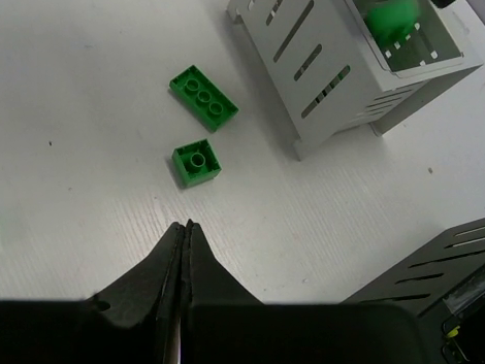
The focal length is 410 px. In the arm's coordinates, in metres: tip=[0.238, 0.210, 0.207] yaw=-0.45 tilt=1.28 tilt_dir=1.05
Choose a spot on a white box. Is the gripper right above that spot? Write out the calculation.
White box: at (285, 48)
Where the gripper would land: (138, 295)
Offset right in the picture ≈ 0.113 m
Offset up in the picture ≈ 0.217 m
Picture right, in the arm's axes = (cos(yaw), sin(yaw)) = (cos(-0.45), sin(-0.45)) = (0.900, -0.435)
Picture up, in the arm's axes = (-sin(yaw), cos(yaw)) = (0.435, 0.900)
Move = offset right × picture right + offset up × picture up = 0.113 × (0.900, -0.435) + 0.217 × (0.435, 0.900) = (0.196, 0.146) m
Target = tip + move = (0.238, 0.210) + (0.196, 0.146) = (0.434, 0.356) m
Distance to move = √(0.196² + 0.146²) = 0.244 m
Lined up (within 0.02 m)? 0.244 ≥ 0.02, so no
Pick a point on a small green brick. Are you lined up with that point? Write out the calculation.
Small green brick: at (197, 162)
Where the gripper would land: (138, 295)
Offset right in the picture ≈ 0.044 m
Offset up in the picture ≈ 0.117 m
Picture right, in the arm's axes = (cos(yaw), sin(yaw)) = (cos(-0.45), sin(-0.45)) = (0.900, -0.435)
Picture up, in the arm's axes = (-sin(yaw), cos(yaw)) = (0.435, 0.900)
Move = offset right × picture right + offset up × picture up = 0.044 × (0.900, -0.435) + 0.117 × (0.435, 0.900) = (0.090, 0.086) m
Target = tip + move = (0.238, 0.210) + (0.090, 0.086) = (0.328, 0.296) m
Distance to move = √(0.090² + 0.086²) = 0.124 m
Lined up (within 0.02 m)? 0.124 ≥ 0.02, so no
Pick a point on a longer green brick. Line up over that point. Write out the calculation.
Longer green brick: at (204, 99)
Where the gripper would land: (138, 295)
Offset right in the picture ≈ 0.050 m
Offset up in the picture ≈ 0.185 m
Picture right, in the arm's axes = (cos(yaw), sin(yaw)) = (cos(-0.45), sin(-0.45)) = (0.900, -0.435)
Picture up, in the arm's axes = (-sin(yaw), cos(yaw)) = (0.435, 0.900)
Move = offset right × picture right + offset up × picture up = 0.050 × (0.900, -0.435) + 0.185 × (0.435, 0.900) = (0.125, 0.145) m
Target = tip + move = (0.238, 0.210) + (0.125, 0.145) = (0.363, 0.355) m
Distance to move = √(0.125² + 0.145²) = 0.191 m
Lined up already (within 0.02 m)? 0.191 ≥ 0.02, so no
